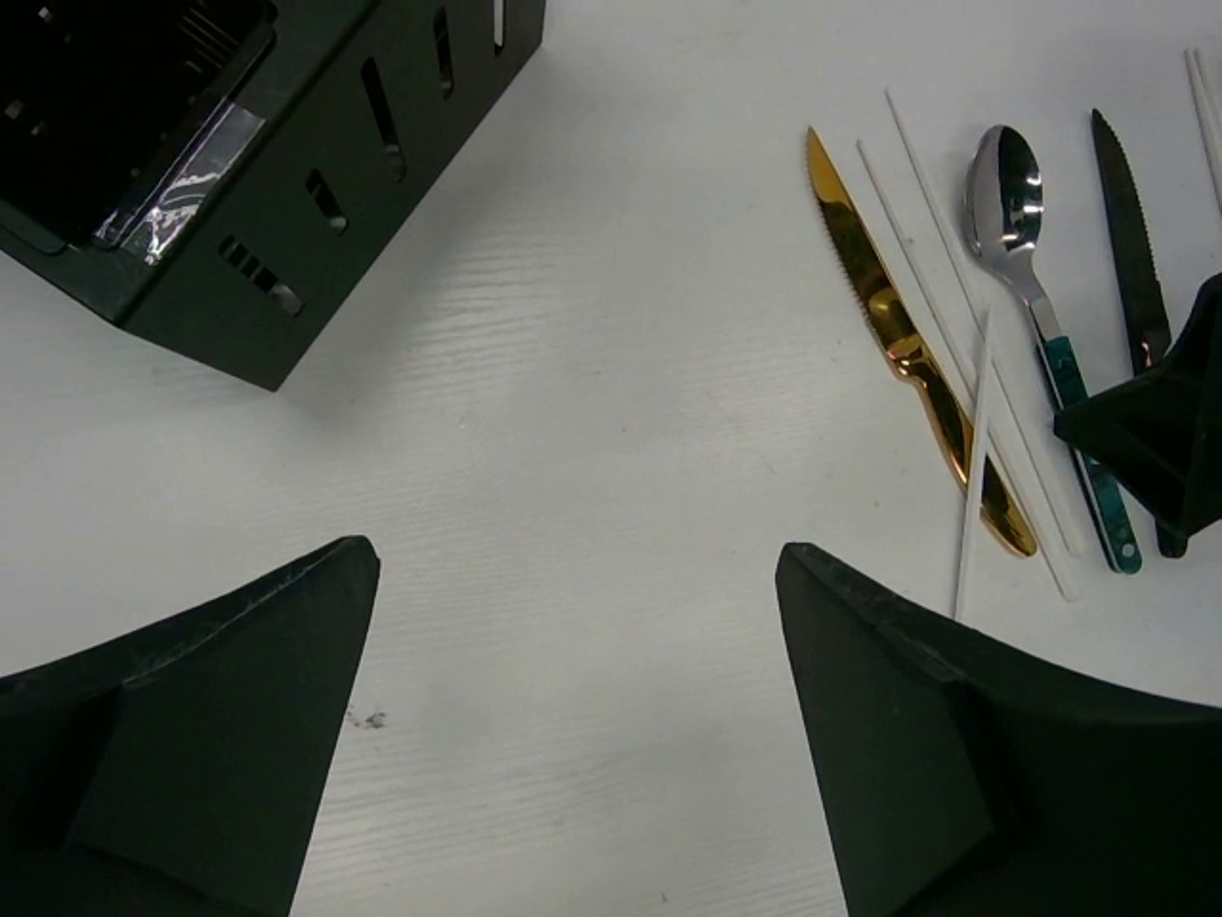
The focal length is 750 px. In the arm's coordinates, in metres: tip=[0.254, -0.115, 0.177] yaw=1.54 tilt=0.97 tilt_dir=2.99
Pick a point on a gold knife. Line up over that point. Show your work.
Gold knife: at (888, 319)
Going straight down, the gripper lands at: (527, 539)
Error right in the image: about 0.159 m
Error up in the image: about 0.097 m
Image right, in the arm's axes = (cos(yaw), sin(yaw)) = (cos(1.54), sin(1.54)) = (0.031, 1.000)
Image up, in the arm's axes = (-sin(yaw), cos(yaw)) = (-1.000, 0.031)
Move = error right * image right + error up * image up = 0.159 * (0.031, 1.000) + 0.097 * (-1.000, 0.031) = (-0.092, 0.162) m
Goal = tip + move = (0.254, -0.115) + (-0.092, 0.162) = (0.162, 0.047) m
Distance to move = sqrt((-0.092)^2 + 0.162^2) = 0.186 m
Lined up already (within 0.02 m)? 0.186 >= 0.02, so no
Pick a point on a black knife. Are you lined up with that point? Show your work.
Black knife: at (1148, 325)
Going straight down, the gripper lands at: (527, 539)
Error right in the image: about 0.289 m
Error up in the image: about 0.099 m
Image right, in the arm's axes = (cos(yaw), sin(yaw)) = (cos(1.54), sin(1.54)) = (0.031, 1.000)
Image up, in the arm's axes = (-sin(yaw), cos(yaw)) = (-1.000, 0.031)
Move = error right * image right + error up * image up = 0.289 * (0.031, 1.000) + 0.099 * (-1.000, 0.031) = (-0.090, 0.292) m
Goal = tip + move = (0.254, -0.115) + (-0.090, 0.292) = (0.164, 0.177) m
Distance to move = sqrt((-0.090)^2 + 0.292^2) = 0.306 m
Lined up (within 0.02 m)? 0.306 >= 0.02, so no
